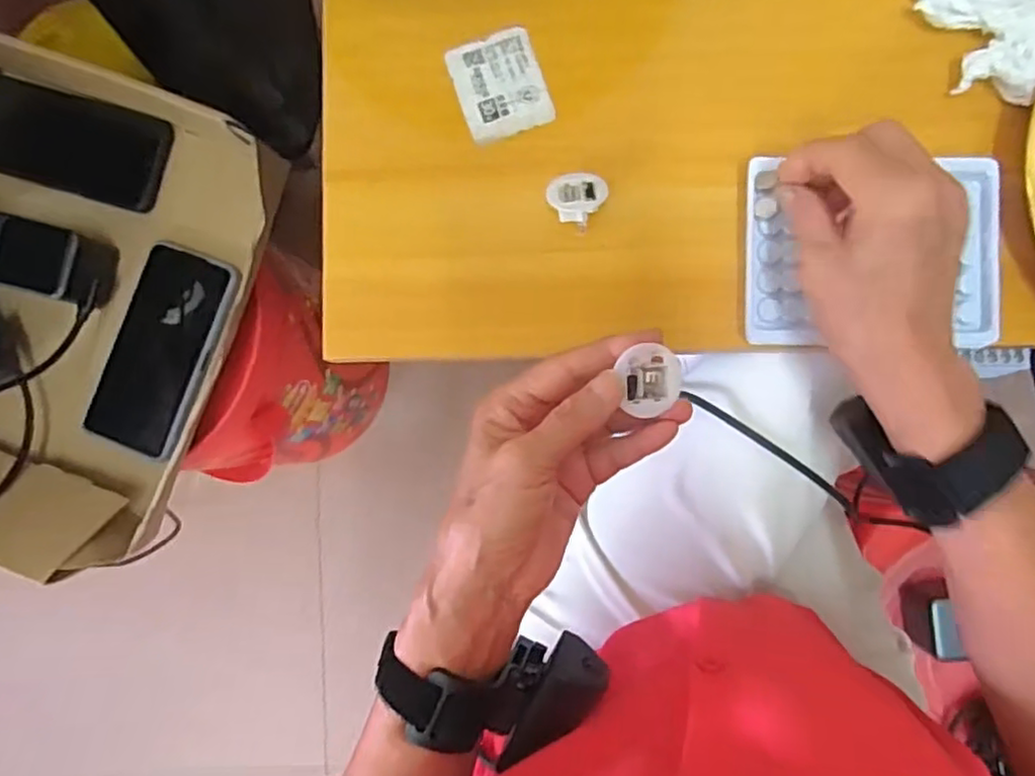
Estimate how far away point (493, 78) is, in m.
0.38
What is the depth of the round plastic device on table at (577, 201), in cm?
37.3
